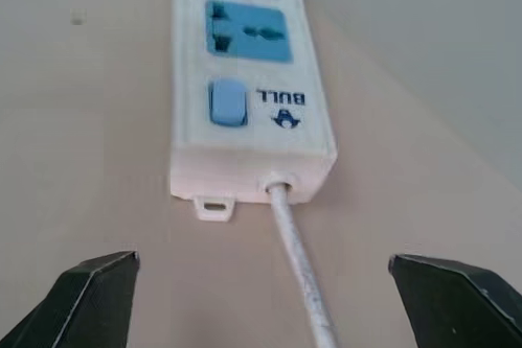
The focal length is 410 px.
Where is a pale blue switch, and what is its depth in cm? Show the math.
Position in the image: (227, 92)
Opposite edges: (209, 102), (246, 102)
Apparent size = 246 - 209 = 37 px
True size ≈ 1.4 cm
Distance = focal length × true size / apparent size = 410 × 1.4 / 37 = 15.5 cm
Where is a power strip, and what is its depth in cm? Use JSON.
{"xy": [252, 131], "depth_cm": 15.1}
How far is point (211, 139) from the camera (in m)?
0.145
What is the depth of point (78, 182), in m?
0.169
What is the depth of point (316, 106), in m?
0.164
